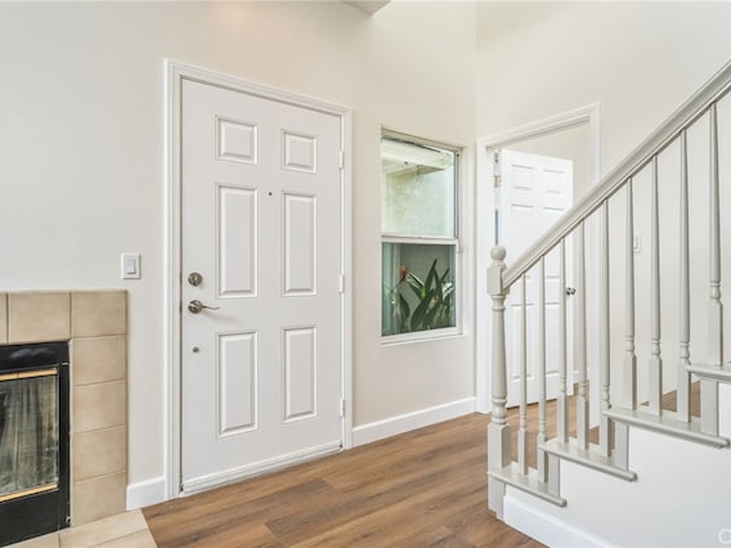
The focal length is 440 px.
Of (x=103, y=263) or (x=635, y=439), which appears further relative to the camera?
(x=103, y=263)

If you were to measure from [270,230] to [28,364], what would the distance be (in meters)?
1.23

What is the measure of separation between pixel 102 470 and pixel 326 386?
3.85 ft

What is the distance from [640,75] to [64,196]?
121 inches

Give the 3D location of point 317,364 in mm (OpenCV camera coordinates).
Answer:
(-289, 549, 2648)

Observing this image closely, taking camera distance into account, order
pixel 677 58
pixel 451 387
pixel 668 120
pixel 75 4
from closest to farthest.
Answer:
pixel 668 120, pixel 75 4, pixel 677 58, pixel 451 387

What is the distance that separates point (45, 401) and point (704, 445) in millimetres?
2527

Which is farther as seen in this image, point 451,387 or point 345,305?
point 451,387

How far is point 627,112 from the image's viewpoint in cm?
252

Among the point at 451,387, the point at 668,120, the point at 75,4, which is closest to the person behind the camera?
the point at 668,120

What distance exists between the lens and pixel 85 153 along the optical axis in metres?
2.00

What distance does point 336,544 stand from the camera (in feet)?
5.88

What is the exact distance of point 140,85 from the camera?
2.12 metres

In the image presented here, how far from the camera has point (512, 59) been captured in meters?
3.17

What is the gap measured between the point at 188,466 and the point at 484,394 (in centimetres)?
216

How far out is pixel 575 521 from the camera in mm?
1666

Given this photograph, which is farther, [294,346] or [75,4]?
[294,346]

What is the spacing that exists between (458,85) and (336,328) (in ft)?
6.88

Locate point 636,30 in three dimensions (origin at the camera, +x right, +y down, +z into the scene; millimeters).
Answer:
(1590, -1430, 2485)

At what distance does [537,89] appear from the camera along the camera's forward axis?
3.01 m

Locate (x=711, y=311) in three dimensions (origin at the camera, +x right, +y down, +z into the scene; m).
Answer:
(1.10, 0.12, 1.33)

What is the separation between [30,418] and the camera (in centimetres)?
193

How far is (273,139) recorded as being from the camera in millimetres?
2469
